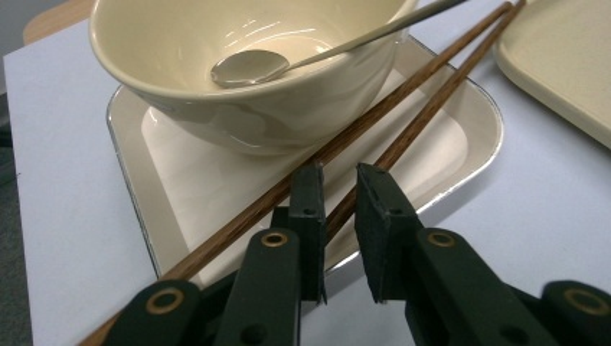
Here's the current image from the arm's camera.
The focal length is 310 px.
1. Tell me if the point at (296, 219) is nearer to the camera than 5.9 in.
yes
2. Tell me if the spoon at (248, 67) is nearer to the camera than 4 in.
no
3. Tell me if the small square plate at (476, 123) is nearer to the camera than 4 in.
no
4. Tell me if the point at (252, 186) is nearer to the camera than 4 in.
no
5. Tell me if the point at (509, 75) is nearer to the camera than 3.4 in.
no
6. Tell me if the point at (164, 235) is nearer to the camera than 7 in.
yes
